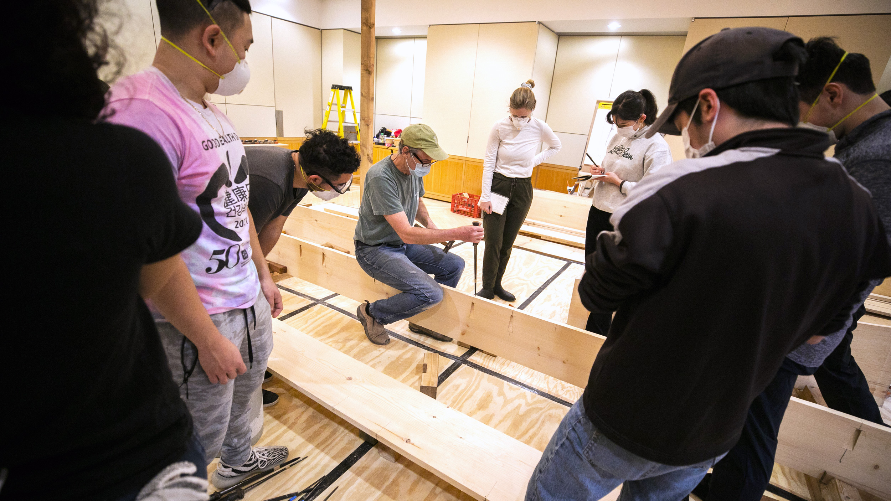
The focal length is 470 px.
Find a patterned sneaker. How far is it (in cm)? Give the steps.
Location: (250, 465)
Edge pixels: (211, 481), (287, 449)
Size in the image = sqrt((287 - 211)^2 + (481 - 449)^2) = 82 px
Physical size: about 25.6 cm
Distance = focal length * physical size / size in the image = 470 * 25.6 / 82 = 146.7 cm
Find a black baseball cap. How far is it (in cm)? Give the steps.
Location: (726, 66)
Edge pixels: (644, 135), (788, 32)
Size in the image = sqrt((788 - 644)^2 + (135 - 32)^2) = 177 px
Physical size: about 31.9 cm
Distance = focal length * physical size / size in the image = 470 * 31.9 / 177 = 84.7 cm
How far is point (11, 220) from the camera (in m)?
0.58
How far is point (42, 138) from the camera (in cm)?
58.7
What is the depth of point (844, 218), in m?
0.83
